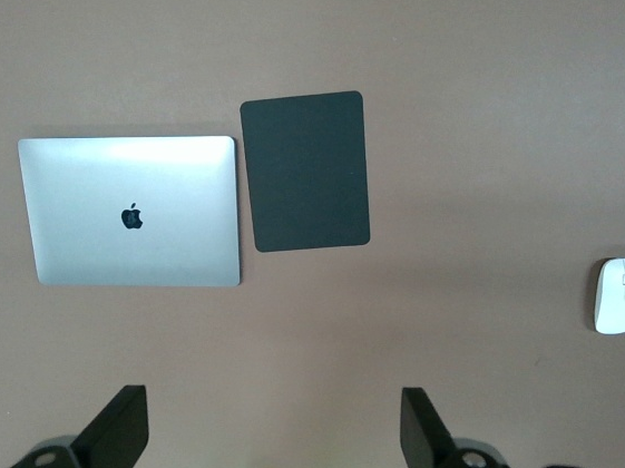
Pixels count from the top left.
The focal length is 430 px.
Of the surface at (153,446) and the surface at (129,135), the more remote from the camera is the surface at (153,446).
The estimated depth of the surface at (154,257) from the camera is 61.7 cm.
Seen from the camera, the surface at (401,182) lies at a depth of 59.8 cm.
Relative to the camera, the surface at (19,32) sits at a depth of 56.5 cm.
